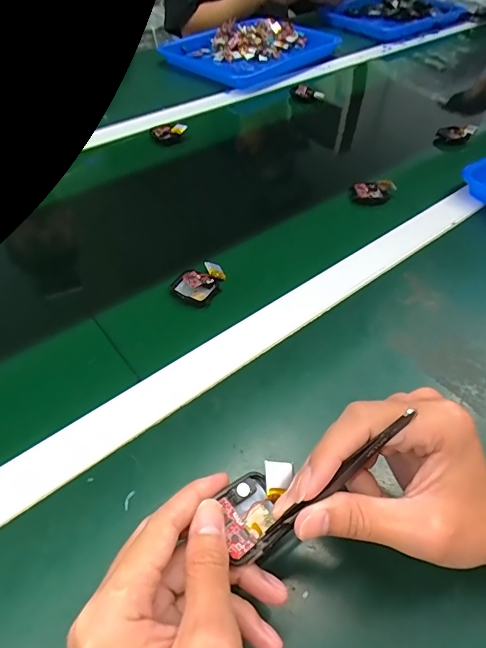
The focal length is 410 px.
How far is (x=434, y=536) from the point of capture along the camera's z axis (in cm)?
19.1

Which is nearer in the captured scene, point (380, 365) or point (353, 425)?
point (353, 425)

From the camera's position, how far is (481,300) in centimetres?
42.2

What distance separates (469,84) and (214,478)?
148.6 centimetres

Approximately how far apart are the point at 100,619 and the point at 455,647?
21.2cm

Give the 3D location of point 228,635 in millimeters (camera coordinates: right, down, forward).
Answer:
(-6, 128, 167)

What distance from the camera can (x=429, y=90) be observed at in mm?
1292

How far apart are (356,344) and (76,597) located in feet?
0.937

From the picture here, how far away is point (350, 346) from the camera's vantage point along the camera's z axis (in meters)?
0.376

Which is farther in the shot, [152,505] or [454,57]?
[454,57]

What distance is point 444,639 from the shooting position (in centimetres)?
24.3

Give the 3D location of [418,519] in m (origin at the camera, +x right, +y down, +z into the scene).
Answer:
(0.085, 0.094, 0.196)

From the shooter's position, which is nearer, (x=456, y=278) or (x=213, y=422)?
(x=213, y=422)

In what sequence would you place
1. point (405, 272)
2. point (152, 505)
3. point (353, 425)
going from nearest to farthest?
1. point (353, 425)
2. point (152, 505)
3. point (405, 272)

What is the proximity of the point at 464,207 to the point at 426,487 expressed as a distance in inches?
17.25

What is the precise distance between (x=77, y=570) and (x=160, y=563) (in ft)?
0.363

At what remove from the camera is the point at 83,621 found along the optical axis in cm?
16.5

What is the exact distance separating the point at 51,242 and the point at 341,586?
1.054 metres

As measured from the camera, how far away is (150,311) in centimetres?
41.5

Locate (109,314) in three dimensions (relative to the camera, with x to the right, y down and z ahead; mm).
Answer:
(-133, -10, 404)

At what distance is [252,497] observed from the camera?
24.0 cm

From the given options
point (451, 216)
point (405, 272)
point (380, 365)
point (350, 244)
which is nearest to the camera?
point (380, 365)

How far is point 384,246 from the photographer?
1.491ft
